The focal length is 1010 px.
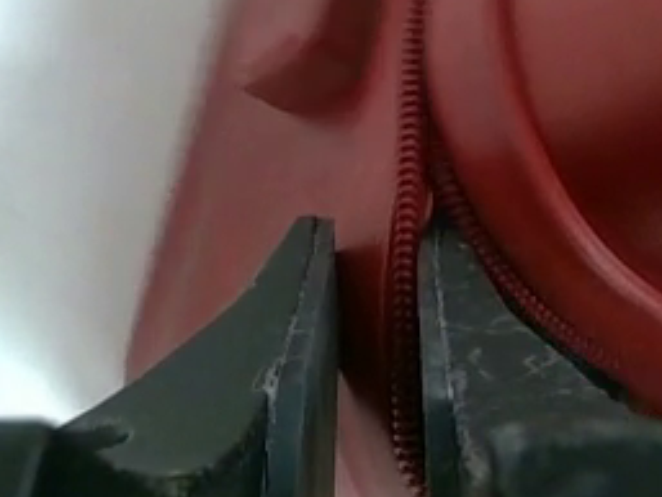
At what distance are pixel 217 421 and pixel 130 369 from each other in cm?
15.8

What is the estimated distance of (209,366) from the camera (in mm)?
94

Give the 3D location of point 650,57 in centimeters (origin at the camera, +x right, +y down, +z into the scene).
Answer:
(3.8, -2.2, 11.4)

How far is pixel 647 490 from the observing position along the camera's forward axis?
0.108ft

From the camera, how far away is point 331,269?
0.126 metres

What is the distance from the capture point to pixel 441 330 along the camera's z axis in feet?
0.332

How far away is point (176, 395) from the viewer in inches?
3.47

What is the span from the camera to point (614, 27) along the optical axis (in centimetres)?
11.8

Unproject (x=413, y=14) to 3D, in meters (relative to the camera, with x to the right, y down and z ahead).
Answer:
(0.012, -0.035, 0.146)

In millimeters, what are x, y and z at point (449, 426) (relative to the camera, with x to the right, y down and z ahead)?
(9, 14, 80)

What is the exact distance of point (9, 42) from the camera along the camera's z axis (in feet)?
0.767

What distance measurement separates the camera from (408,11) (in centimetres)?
14.8

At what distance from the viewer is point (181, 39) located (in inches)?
10.14
